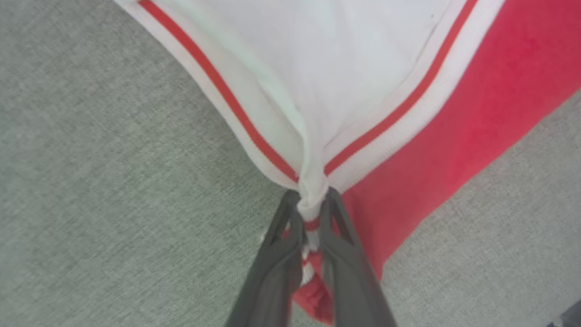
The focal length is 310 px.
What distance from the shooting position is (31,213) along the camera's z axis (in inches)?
5.09

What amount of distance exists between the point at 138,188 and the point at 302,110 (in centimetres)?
7.1

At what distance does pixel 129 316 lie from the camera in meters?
0.137

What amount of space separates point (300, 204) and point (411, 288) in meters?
0.084

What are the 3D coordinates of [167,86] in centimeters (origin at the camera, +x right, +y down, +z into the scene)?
(-4.5, -2.8, 12.0)

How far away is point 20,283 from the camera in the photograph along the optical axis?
13.5 cm

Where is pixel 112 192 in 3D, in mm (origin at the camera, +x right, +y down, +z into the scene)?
(-69, 11, 127)

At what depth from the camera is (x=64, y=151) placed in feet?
0.410

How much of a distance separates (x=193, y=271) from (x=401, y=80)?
11.5cm

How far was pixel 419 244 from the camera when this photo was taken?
13.4 centimetres

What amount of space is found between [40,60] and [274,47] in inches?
3.38

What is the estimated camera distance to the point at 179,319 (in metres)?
0.137

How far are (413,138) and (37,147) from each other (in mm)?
144

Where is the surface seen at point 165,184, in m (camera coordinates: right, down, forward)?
(-0.048, 0.008, 0.126)

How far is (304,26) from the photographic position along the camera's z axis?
0.110m

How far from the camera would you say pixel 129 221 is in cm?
12.9

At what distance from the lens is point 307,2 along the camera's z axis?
0.358ft
